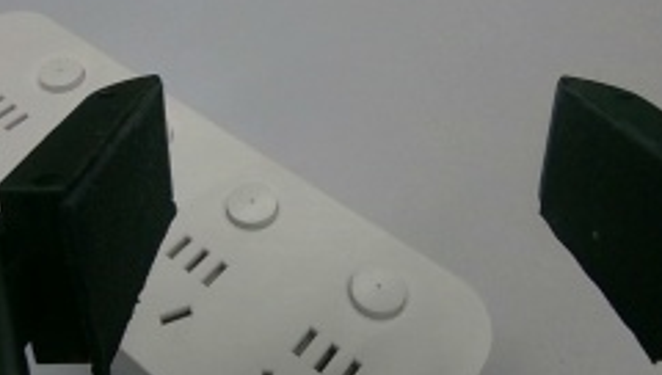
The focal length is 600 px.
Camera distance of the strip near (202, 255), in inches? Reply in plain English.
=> The depth of the strip near (202, 255) is 6.3 inches.
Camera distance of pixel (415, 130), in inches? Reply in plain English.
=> The depth of pixel (415, 130) is 9.3 inches.
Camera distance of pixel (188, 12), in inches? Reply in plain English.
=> The depth of pixel (188, 12) is 10.7 inches.
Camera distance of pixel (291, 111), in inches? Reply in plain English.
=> The depth of pixel (291, 111) is 9.4 inches.
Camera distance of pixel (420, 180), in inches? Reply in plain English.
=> The depth of pixel (420, 180) is 8.7 inches.
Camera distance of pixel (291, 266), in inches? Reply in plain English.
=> The depth of pixel (291, 266) is 6.3 inches.
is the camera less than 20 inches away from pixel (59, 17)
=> Yes
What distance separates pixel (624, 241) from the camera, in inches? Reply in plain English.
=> The estimated depth of pixel (624, 241) from the camera is 3.5 inches.
